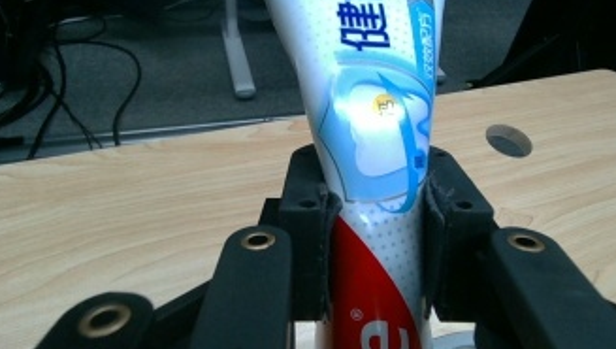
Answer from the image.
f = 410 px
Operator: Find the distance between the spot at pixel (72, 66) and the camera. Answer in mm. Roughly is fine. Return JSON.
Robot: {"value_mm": 1442}
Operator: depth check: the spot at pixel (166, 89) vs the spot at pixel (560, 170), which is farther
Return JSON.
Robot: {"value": "spot at pixel (166, 89)"}
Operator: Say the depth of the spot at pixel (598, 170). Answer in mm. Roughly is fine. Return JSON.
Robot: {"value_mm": 399}
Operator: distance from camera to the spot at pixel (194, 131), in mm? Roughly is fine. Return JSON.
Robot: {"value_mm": 1298}
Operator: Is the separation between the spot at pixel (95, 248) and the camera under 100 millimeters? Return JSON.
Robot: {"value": false}
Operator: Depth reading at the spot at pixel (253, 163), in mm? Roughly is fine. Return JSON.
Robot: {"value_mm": 370}
